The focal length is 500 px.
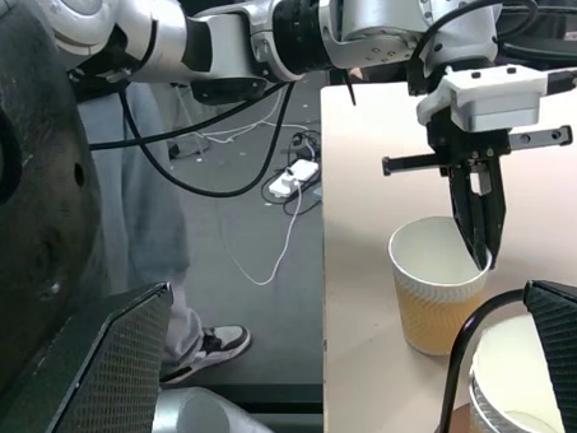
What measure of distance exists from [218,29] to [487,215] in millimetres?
253

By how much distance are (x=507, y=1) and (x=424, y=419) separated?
0.943 ft

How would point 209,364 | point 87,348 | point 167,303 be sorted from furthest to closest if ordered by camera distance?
1. point 209,364
2. point 167,303
3. point 87,348

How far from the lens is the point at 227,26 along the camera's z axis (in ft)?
1.364

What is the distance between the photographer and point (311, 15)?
400 millimetres

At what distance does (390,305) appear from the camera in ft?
1.359

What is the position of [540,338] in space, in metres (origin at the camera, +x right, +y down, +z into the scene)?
(0.050, 0.024, 0.098)

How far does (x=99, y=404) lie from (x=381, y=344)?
339 millimetres

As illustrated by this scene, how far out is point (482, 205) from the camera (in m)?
0.348

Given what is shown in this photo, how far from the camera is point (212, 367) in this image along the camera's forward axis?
1.297 meters

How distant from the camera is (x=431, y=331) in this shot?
355 mm

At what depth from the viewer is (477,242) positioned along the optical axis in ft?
1.146

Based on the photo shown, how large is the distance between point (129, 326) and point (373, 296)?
36.1cm

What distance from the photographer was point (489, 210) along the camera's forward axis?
345 mm

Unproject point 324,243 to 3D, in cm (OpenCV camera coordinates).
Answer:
(3.6, 2.8, 48.6)

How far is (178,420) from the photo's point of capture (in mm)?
439

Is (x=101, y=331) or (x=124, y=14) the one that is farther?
(x=124, y=14)

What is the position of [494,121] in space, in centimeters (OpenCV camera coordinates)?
(13.1, -5.9, 31.9)

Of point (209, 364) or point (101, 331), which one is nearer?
point (101, 331)

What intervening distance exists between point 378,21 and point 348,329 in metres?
0.232

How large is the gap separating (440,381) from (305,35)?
0.283m

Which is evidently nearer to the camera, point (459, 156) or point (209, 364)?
point (459, 156)

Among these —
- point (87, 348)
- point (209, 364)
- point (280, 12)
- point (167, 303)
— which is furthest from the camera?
point (209, 364)
